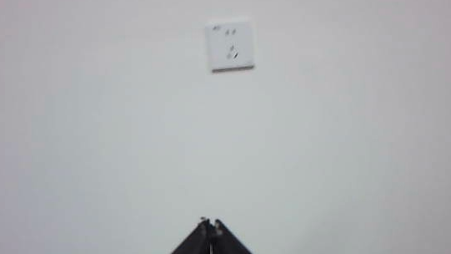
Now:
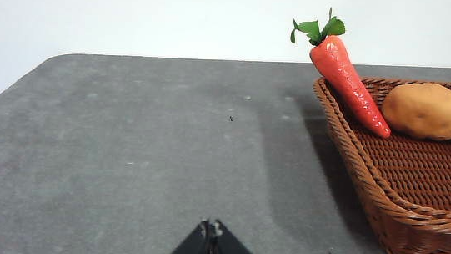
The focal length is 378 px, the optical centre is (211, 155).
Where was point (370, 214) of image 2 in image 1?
out of view
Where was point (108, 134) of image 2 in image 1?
out of view
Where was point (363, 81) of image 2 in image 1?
out of view
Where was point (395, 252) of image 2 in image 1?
out of view
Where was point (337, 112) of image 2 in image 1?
out of view
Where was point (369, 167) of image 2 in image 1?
out of view
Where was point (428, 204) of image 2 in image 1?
out of view
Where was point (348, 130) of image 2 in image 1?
out of view
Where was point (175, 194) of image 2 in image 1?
out of view
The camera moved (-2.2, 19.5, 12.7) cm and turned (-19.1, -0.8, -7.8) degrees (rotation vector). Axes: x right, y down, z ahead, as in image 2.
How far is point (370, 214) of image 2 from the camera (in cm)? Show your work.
Same point in image 1: out of view, so can't triangulate
Depth ≈ 31.6 cm
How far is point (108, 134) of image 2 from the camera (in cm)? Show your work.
Same point in image 1: out of view, so can't triangulate
Depth ≈ 46.3 cm
